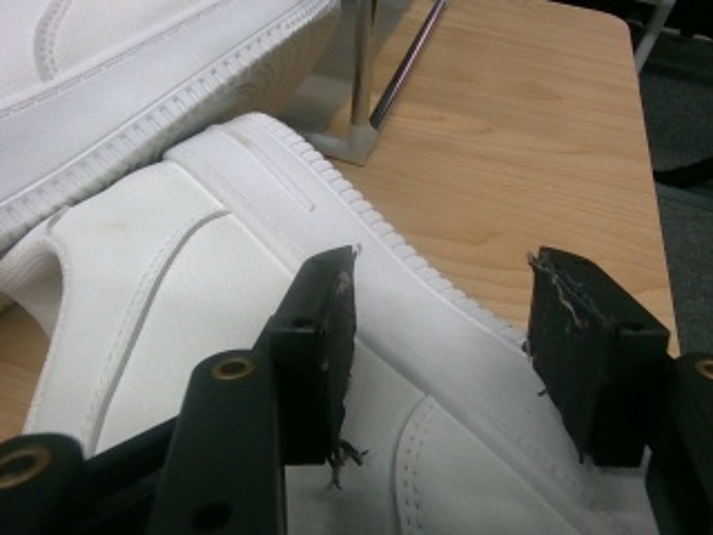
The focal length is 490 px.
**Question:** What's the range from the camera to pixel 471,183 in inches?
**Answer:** Depth: 11.0 in.

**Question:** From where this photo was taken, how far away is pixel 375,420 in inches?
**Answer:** About 3.5 in from the camera.

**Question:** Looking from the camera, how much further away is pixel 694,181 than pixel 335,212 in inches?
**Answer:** My estimate is 41.5 in.

